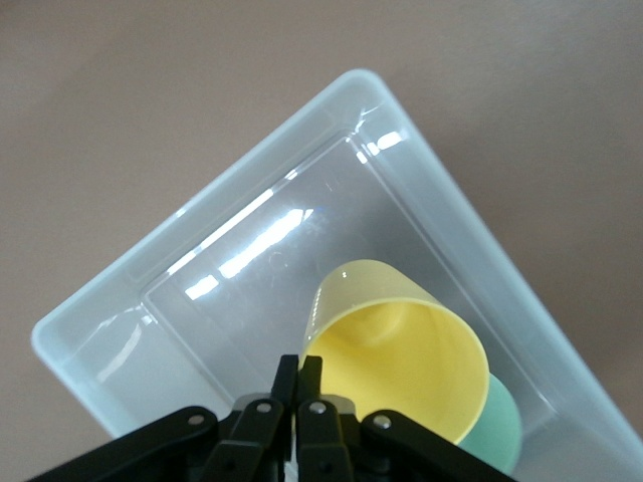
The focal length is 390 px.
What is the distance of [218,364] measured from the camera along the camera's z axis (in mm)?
321

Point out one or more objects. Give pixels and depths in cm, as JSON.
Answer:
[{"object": "cup", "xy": [402, 352], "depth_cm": 22.7}, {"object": "bowl", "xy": [497, 428], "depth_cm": 29.0}]

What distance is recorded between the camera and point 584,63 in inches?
11.47

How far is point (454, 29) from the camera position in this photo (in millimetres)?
290

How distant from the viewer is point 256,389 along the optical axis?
0.32m

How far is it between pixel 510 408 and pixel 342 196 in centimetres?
20.0

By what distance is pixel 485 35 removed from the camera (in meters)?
0.29

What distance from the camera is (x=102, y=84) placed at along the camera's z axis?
0.30 m

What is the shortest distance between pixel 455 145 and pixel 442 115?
0.02 meters

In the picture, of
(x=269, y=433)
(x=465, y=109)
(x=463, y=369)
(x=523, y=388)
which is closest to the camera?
(x=269, y=433)

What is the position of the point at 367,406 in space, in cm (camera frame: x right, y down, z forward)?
(2.2, 8.2, 19.9)

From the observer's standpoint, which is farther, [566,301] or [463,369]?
[566,301]

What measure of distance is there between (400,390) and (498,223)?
169mm

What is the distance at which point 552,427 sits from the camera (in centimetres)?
31.6

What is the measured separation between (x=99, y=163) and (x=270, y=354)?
204mm

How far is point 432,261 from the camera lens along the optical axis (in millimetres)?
310

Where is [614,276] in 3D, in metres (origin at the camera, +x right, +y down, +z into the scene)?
(0.233, 0.025, 0.310)

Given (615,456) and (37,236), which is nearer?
(615,456)
